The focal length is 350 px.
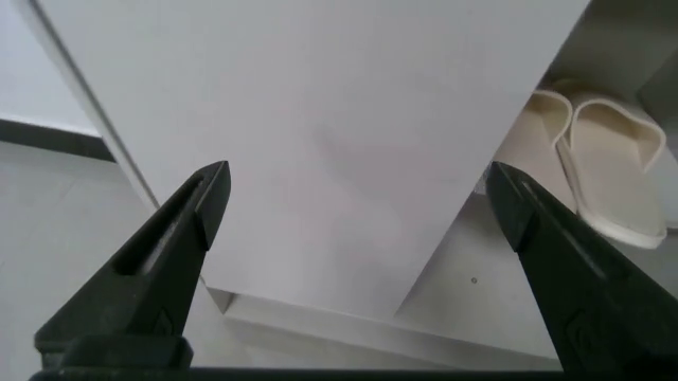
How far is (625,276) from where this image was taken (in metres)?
0.074

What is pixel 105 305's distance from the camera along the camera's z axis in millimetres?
67

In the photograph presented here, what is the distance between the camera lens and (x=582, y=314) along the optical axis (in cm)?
7.7

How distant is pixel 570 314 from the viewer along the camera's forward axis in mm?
82

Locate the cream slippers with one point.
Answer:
[602,148]

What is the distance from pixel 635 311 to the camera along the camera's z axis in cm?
6.7
